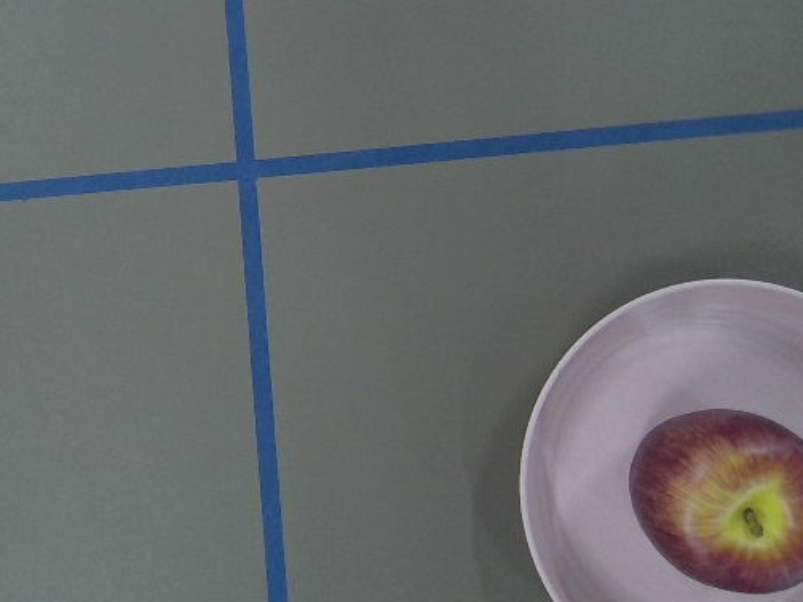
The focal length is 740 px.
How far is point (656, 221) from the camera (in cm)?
38.8
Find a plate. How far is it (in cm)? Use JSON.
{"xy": [596, 431], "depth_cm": 37.7}
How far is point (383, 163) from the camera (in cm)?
39.9
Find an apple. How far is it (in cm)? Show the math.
Pixel: (735, 500)
Edge pixels: (731, 411), (731, 591)
Size in pixels = 591 - 411 = 180 px
Physical size ≈ 7.5 cm
Distance = focal length × physical size / size in pixels = 740 × 7.5 / 180 = 30.8 cm
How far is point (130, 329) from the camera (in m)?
0.400
